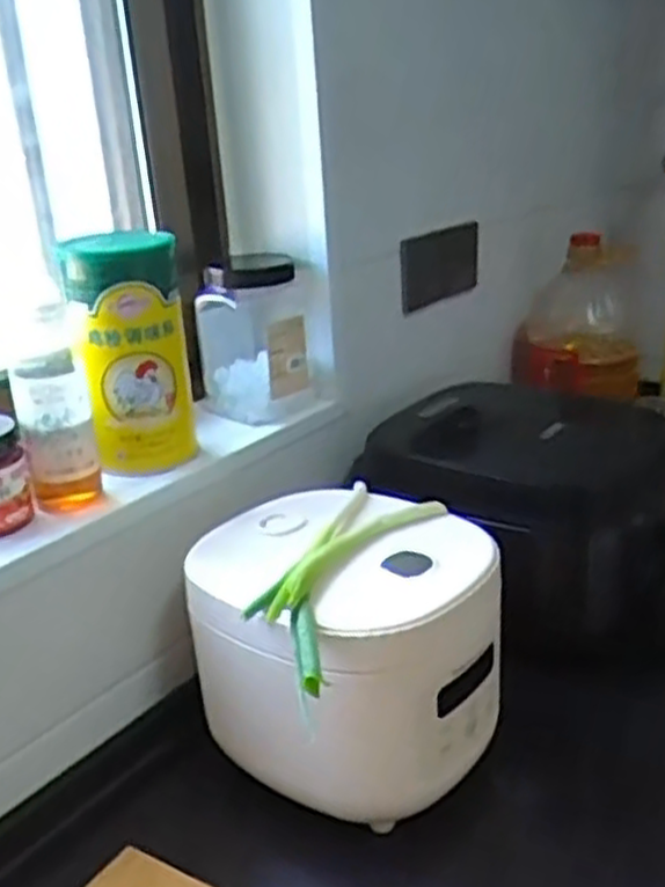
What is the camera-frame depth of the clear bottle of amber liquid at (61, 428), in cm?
75.9
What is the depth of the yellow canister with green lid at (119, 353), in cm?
81.7
